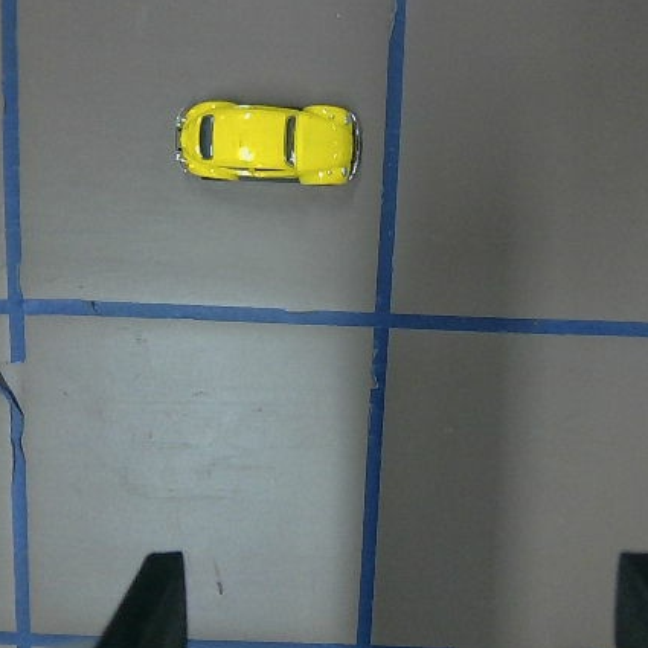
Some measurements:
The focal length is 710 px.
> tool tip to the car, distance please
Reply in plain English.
roughly 0.318 m
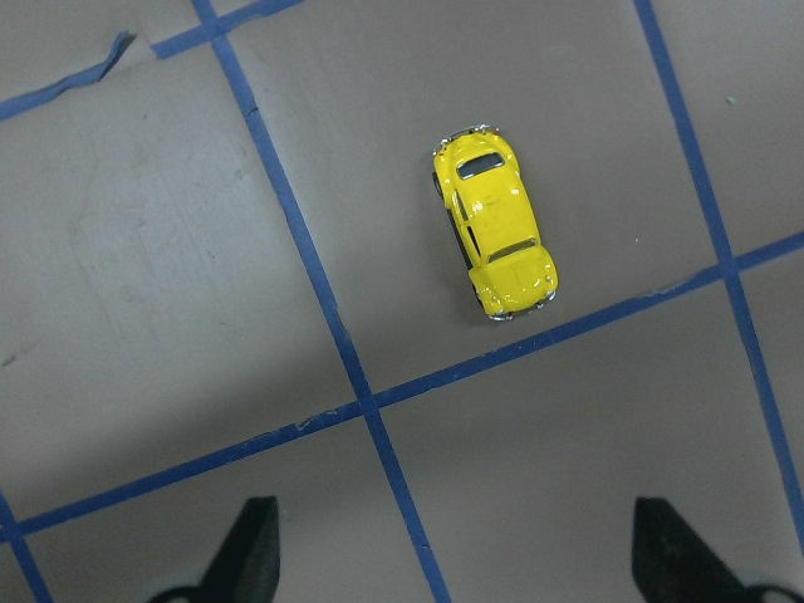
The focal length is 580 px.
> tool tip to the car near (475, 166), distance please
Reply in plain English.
roughly 0.211 m
